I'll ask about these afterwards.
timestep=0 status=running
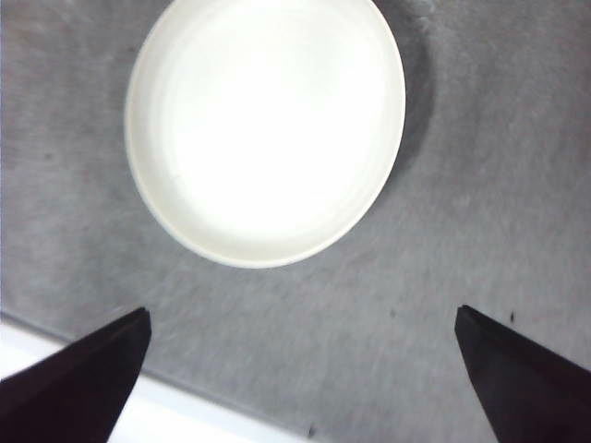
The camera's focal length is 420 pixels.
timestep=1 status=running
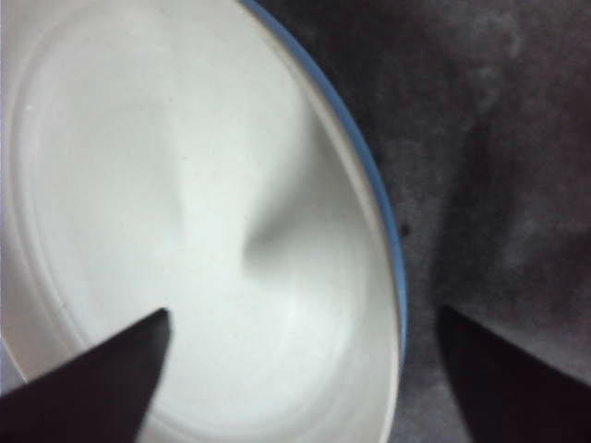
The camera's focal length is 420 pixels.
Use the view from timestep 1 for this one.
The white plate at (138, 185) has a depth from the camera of 16.5 cm.
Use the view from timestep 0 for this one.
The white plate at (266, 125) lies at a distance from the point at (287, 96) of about 2.6 cm.
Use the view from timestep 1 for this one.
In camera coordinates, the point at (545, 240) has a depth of 11.2 cm.
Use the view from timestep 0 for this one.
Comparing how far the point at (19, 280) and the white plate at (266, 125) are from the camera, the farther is the point at (19, 280).
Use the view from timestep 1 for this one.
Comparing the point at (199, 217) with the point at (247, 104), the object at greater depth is the point at (199, 217).
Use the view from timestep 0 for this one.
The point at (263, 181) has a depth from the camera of 31.0 cm.
